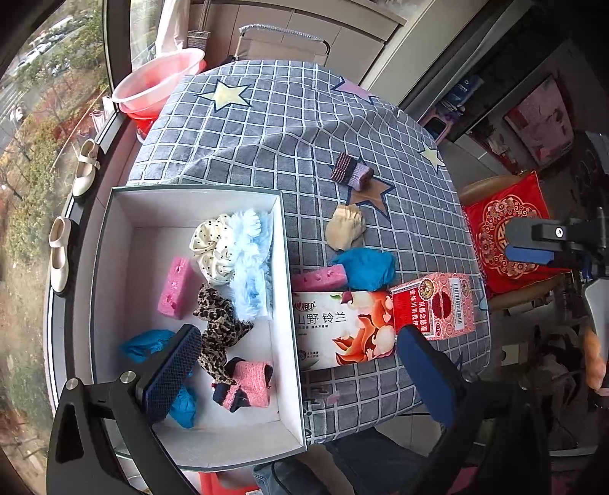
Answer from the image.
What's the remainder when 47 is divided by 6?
The remainder is 5.

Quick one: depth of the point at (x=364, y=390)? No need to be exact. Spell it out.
thirty-one centimetres

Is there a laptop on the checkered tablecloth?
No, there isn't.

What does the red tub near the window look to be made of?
Plastic

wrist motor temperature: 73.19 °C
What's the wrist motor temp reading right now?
73.19 °C

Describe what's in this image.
A robot gripper hangs over a table by a window, with an open box of scrunchies, rolled fabric and pink packs, and more packs and rolled items lying beside it.

